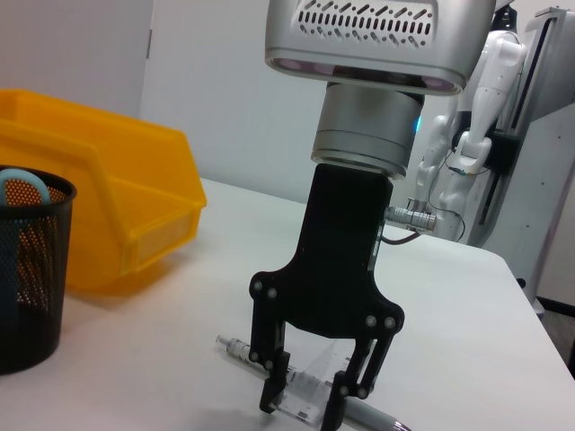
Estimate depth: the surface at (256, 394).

35.5 centimetres

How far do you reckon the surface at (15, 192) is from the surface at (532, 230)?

197.1 centimetres

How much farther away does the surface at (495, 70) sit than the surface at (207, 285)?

131.0 centimetres

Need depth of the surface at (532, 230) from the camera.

200.7 centimetres

